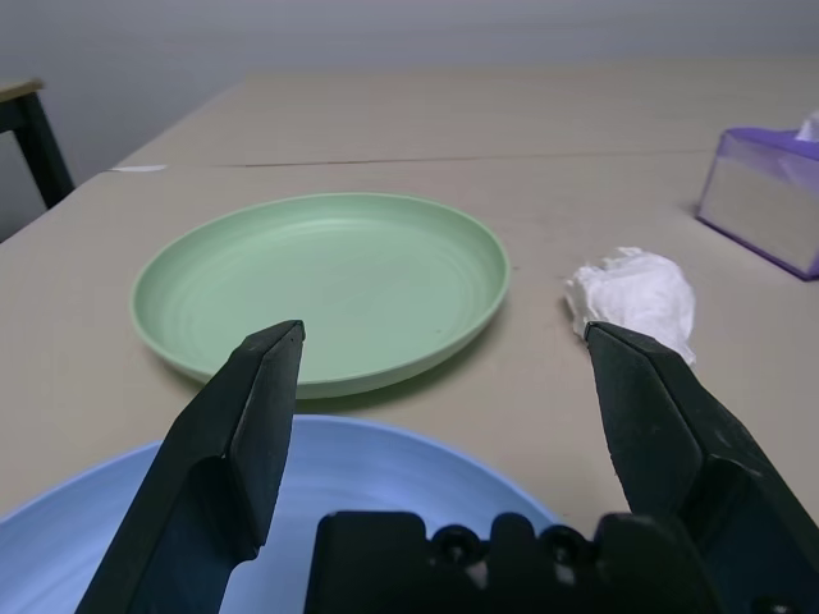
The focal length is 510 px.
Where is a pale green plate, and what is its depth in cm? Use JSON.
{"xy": [321, 282], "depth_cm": 29.9}
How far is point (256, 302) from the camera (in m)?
0.278
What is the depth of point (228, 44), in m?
1.094
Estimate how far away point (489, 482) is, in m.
0.158
